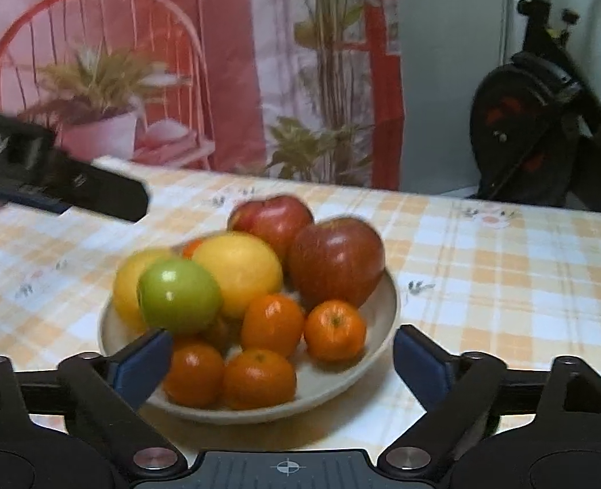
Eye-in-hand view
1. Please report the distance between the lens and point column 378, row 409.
Roughly 21.9 cm
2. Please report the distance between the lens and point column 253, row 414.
Roughly 19.1 cm
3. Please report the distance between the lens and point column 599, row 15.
Roughly 98.0 cm
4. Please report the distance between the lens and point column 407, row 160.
Roughly 153.5 cm
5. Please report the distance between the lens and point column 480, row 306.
Roughly 28.3 cm
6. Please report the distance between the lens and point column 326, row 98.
Roughly 91.9 cm
